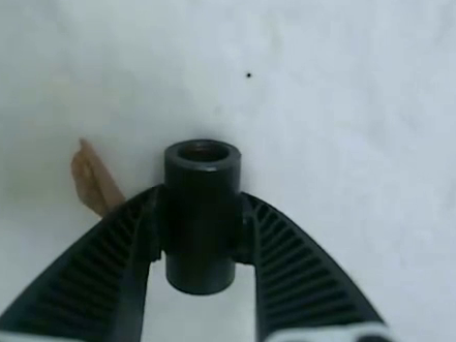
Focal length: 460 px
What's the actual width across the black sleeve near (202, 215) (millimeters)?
17 millimeters
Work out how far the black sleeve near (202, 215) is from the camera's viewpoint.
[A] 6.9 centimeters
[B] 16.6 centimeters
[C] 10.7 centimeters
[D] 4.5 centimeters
C
